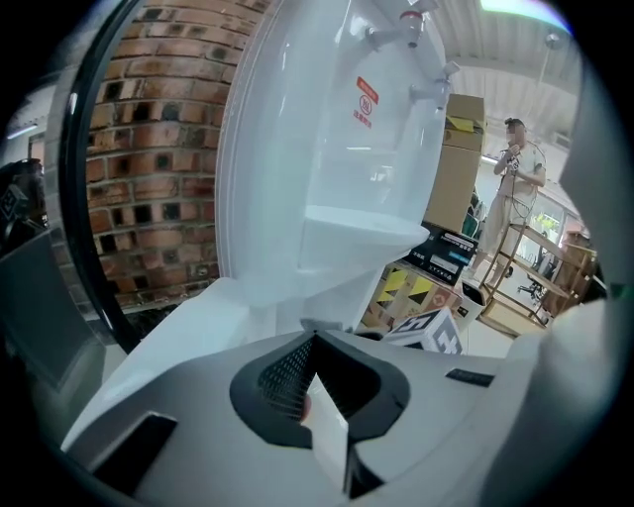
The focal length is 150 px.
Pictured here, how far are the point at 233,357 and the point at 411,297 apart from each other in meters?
0.50

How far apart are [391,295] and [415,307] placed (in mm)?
88

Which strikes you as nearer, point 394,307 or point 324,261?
point 324,261

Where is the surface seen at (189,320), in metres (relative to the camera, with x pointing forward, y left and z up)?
(0.063, 0.070, -0.038)

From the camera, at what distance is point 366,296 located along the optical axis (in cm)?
32.3

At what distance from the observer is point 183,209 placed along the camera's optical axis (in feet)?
0.96

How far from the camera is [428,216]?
0.35m

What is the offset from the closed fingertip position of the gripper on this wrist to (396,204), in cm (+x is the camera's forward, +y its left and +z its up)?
(9.3, -11.1, 12.4)

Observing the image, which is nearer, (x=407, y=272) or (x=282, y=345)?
(x=282, y=345)

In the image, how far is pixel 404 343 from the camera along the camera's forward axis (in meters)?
0.12

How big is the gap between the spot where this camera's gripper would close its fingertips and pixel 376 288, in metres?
0.46

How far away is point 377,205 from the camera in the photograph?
0.17 m

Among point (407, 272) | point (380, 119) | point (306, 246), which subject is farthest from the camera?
point (407, 272)

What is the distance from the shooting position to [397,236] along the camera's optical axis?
9.5 cm

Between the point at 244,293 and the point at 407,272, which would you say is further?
the point at 407,272

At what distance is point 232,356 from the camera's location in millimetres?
62

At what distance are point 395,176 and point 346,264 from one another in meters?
0.15

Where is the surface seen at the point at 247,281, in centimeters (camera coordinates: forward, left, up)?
(7.9, 3.9, -1.7)

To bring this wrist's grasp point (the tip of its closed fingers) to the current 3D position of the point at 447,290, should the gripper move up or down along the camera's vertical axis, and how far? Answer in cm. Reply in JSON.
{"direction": "down", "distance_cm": 5.8}

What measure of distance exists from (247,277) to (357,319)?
360mm

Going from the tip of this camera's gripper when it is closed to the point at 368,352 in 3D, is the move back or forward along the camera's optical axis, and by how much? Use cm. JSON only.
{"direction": "back", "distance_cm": 4.1}

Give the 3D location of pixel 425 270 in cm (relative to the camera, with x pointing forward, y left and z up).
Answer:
(44.0, -36.7, -6.6)

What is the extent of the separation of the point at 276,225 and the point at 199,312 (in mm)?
68

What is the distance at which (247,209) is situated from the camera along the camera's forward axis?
0.210 ft

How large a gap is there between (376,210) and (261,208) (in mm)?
153

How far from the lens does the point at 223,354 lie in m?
0.07

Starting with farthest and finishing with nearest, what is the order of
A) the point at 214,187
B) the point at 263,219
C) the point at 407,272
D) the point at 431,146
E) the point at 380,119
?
the point at 407,272 → the point at 214,187 → the point at 431,146 → the point at 380,119 → the point at 263,219
